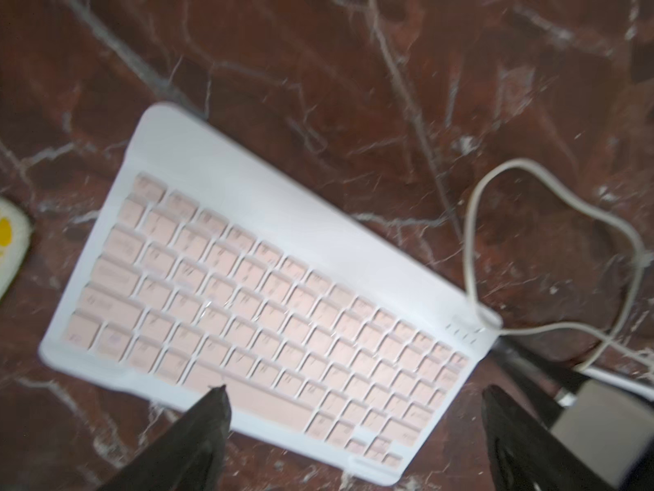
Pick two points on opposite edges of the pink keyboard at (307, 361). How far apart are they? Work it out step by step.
Actual size ≈ 23.3 cm
Endpoints: (100, 255), (428, 423)
Size in pixels = √((428 - 100)² + (423 - 255)²) = 369 px
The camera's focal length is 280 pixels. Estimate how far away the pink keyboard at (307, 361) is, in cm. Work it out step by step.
Distance from the camera = focal length · actual size / size in pixels = 280 · 23.3 / 369 = 17.7 cm
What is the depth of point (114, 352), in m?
0.16
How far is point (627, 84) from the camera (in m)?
0.18
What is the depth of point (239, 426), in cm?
18.5
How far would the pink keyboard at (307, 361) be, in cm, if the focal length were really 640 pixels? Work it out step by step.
Distance from the camera = focal length · actual size / size in pixels = 640 · 23.3 / 369 = 40.4 cm
